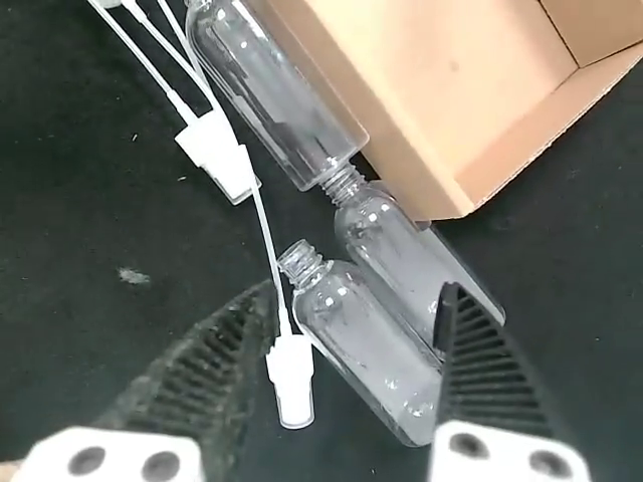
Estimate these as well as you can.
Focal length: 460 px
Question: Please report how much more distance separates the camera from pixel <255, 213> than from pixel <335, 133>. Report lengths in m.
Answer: Approximately 0.032 m

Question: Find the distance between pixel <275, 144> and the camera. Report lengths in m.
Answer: Approximately 0.208 m

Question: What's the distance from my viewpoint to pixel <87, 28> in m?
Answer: Approximately 0.213 m

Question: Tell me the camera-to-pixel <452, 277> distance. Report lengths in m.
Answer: Approximately 0.226 m

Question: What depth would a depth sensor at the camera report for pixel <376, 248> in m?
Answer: Approximately 0.218 m

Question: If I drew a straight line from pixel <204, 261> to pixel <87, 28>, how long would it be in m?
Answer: Approximately 0.121 m

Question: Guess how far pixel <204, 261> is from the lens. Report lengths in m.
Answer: Approximately 0.225 m

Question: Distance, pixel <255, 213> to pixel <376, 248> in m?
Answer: Approximately 0.064 m

